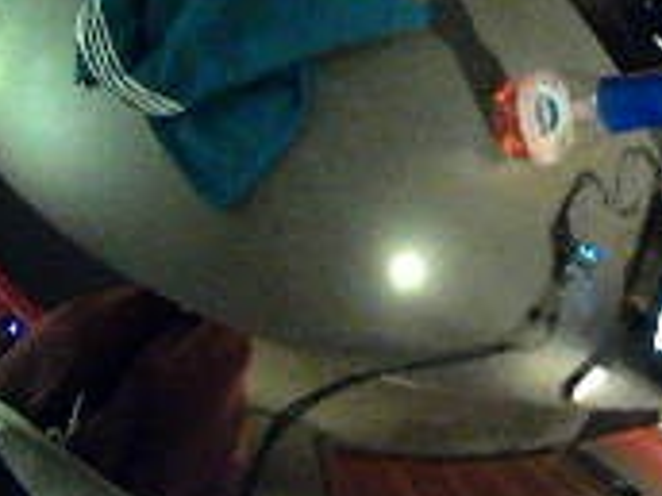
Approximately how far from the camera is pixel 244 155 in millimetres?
269

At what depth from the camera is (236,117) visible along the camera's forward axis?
0.859ft

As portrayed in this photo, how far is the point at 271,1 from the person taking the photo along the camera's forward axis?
0.768ft

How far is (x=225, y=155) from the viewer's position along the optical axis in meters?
0.27

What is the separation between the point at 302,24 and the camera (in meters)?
0.24

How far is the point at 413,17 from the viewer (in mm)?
248

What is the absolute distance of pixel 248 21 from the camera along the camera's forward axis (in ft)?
0.78
